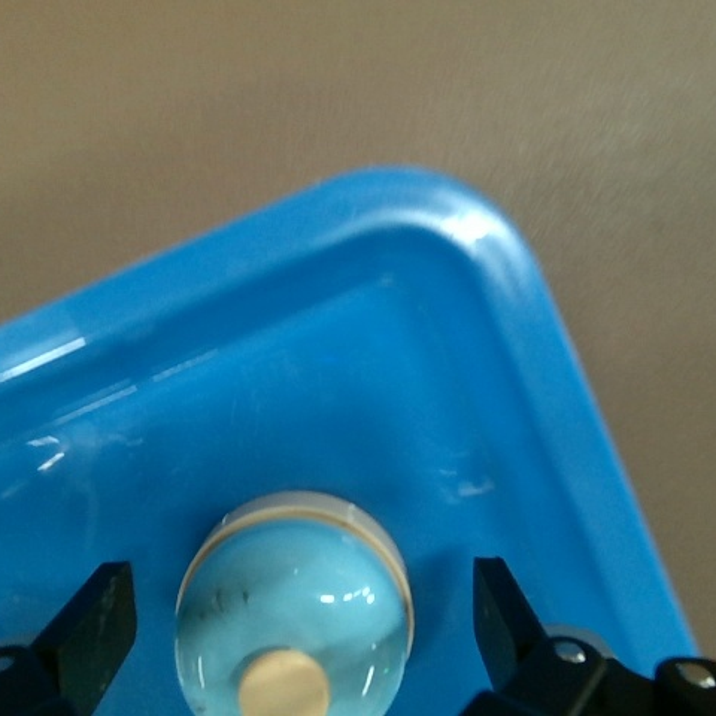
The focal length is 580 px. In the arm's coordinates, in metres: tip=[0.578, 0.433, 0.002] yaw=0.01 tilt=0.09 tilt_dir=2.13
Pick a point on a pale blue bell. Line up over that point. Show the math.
Pale blue bell: at (296, 603)
Spot straight below the gripper: (303, 570)
Gap right in the image ~ 0.002 m
Gap up in the image ~ 0.006 m (measured in the arm's xy plane; from this camera angle, the point appears below the landing spot)
Image right, in the arm's axes = (cos(yaw), sin(yaw)) = (cos(0.01), sin(0.01)) = (1.000, 0.010)
Image up, in the arm's axes = (-sin(yaw), cos(yaw)) = (-0.010, 1.000)
Move = gap right * image right + gap up * image up = 0.002 * (1.000, 0.010) + 0.006 * (-0.010, 1.000) = (0.002, 0.006) m
Target = tip + move = (0.578, 0.433) + (0.002, 0.006) = (0.580, 0.439) m
Distance to move = sqrt(0.002**2 + 0.006**2) = 0.006 m
Lined up before the move (within 0.02 m)? 0.006 < 0.02, so yes
